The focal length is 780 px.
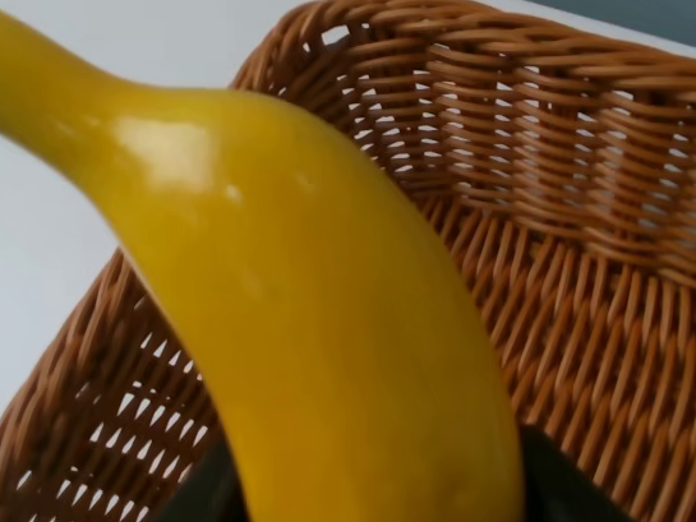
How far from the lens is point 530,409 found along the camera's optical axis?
9.00 inches

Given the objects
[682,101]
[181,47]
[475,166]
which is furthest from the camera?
[181,47]

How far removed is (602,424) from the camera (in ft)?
0.725

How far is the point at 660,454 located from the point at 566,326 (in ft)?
0.146

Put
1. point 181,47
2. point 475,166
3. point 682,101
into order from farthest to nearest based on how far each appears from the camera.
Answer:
point 181,47, point 475,166, point 682,101

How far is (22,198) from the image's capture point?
0.312 m

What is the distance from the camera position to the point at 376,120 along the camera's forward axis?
256 millimetres

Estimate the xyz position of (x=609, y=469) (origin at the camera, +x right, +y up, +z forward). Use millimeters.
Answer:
(72, -57, 215)

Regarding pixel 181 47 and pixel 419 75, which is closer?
pixel 419 75

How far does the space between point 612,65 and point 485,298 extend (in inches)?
3.18

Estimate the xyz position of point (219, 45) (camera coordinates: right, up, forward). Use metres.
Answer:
(-0.054, 0.091, 0.330)

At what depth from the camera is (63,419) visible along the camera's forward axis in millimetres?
188

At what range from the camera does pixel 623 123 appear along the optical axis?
0.211 metres

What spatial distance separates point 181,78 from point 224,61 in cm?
1.9

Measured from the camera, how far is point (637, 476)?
8.46 inches

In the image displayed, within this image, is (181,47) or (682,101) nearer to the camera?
(682,101)

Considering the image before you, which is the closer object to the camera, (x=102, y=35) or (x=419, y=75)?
(x=419, y=75)

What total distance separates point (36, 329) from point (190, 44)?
0.133 m

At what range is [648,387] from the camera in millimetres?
222

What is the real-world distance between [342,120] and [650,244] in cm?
10.3

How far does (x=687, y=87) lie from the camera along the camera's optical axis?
19.8 centimetres

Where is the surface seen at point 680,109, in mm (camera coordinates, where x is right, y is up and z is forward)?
(87, 40, 202)

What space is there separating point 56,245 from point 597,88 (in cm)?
20.4
